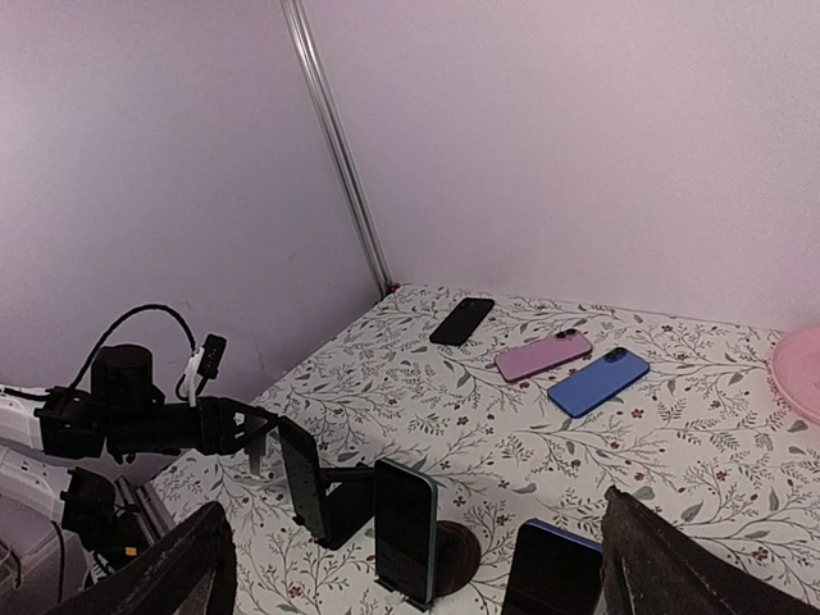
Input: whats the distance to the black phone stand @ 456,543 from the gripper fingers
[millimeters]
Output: Around 373 millimeters to the black phone stand @ 456,543.
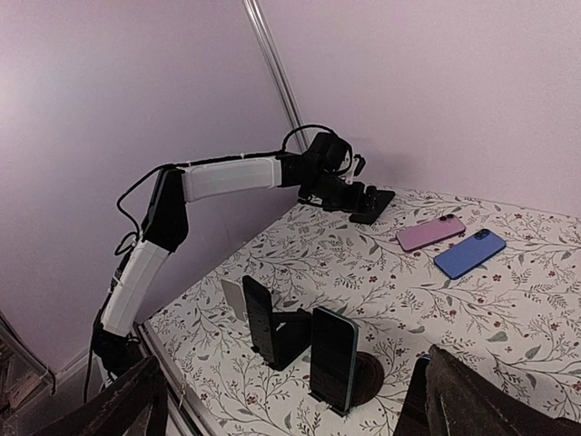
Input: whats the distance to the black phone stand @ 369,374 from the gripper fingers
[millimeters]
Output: Around 367 millimeters to the black phone stand @ 369,374.
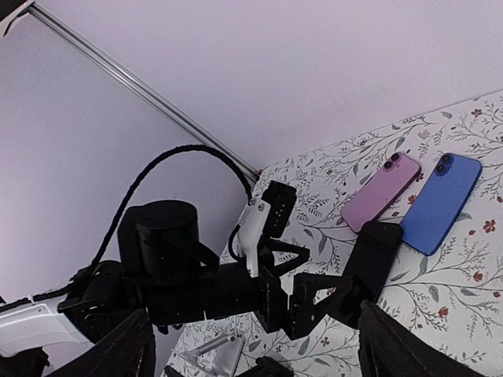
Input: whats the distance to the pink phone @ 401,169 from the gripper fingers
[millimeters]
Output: Around 372 millimeters to the pink phone @ 401,169.
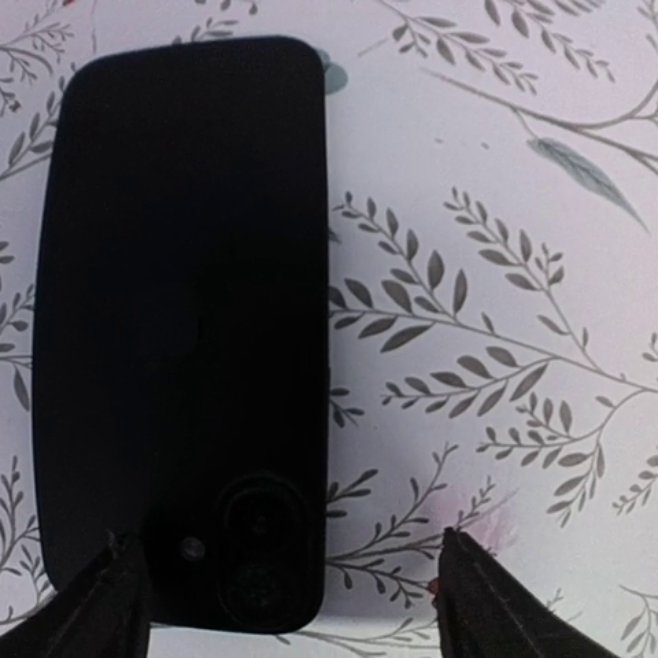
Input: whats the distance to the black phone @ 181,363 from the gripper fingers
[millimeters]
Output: Around 50 millimeters to the black phone @ 181,363.
